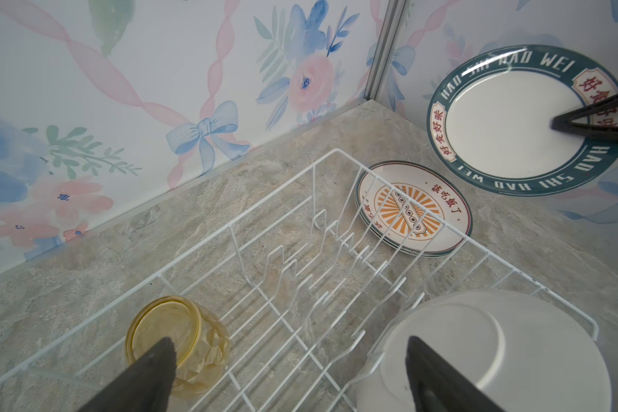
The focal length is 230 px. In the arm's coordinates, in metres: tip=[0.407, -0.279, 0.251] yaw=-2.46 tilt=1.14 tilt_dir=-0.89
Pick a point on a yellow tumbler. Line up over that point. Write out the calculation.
Yellow tumbler: pixel (196, 344)
Going straight down, the gripper lands at: (284, 394)
Offset right in the image ≈ -0.078 m
Offset up in the image ≈ 0.027 m
Image right, in the arm's axes = (cos(yaw), sin(yaw)) = (cos(-2.46), sin(-2.46)) = (-0.777, -0.630)
Image up, in the arm's axes = (-sin(yaw), cos(yaw)) = (0.630, -0.777)
Move = offset right * image right + offset up * image up = -0.078 * (-0.777, -0.630) + 0.027 * (0.630, -0.777) = (0.078, 0.028) m
New position = tip + move = (0.407, -0.279) + (0.078, 0.028) = (0.485, -0.251) m
Distance to move = sqrt(0.078^2 + 0.028^2) = 0.083 m
Already lined up (within 0.02 m)? 0.083 >= 0.02, so no
